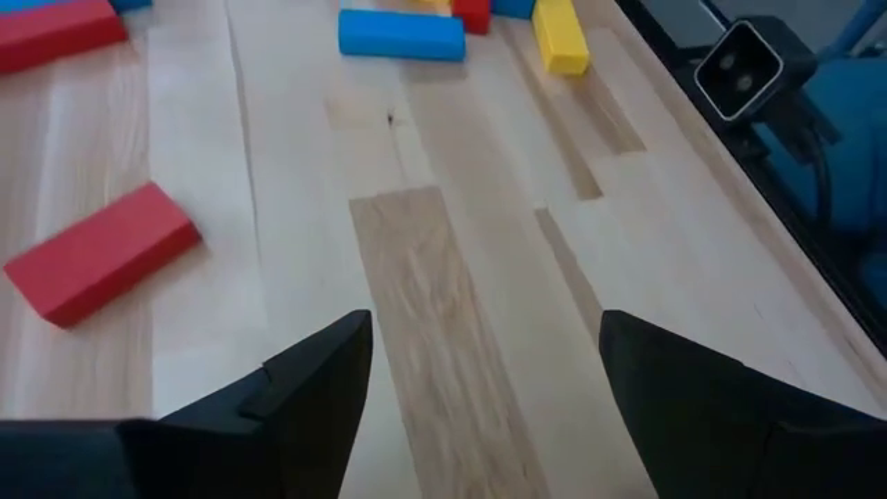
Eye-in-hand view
Held up as a printed transparency and seen from its reverse side, which side of the blue block near (380, 33) would the yellow block near (559, 35) be on, right or left? -> Left.
To guard the yellow block near (559, 35) against a sideways collision with the blue block near (380, 33), on which side of the yellow block near (559, 35) should a bumper go, right or left? -> Left.
Scanning upward from the bottom edge of the image, which of the yellow block near (559, 35) or the red block near (81, 268) do you hit first? -> The red block.
In a camera coordinate system whose z axis points into the scene, would the blue block near (380, 33) sit at a lower z than the red block near (81, 268)? -> No.
Leaving out the nearer of the red block near (81, 268) and the blue block near (380, 33) to the camera, is the blue block near (380, 33) the one left? -> Yes.
